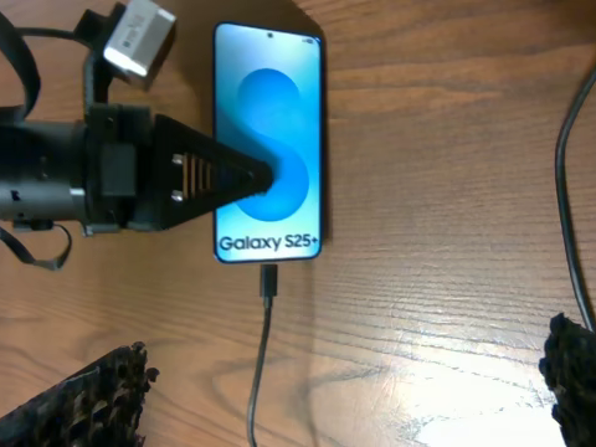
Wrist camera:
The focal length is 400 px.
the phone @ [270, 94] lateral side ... left
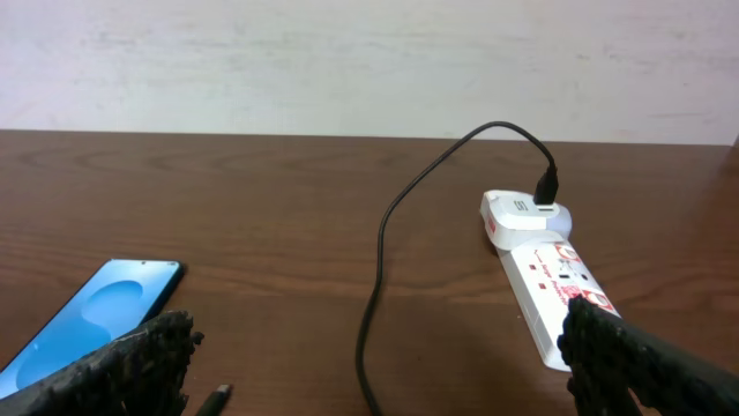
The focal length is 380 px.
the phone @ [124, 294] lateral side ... left
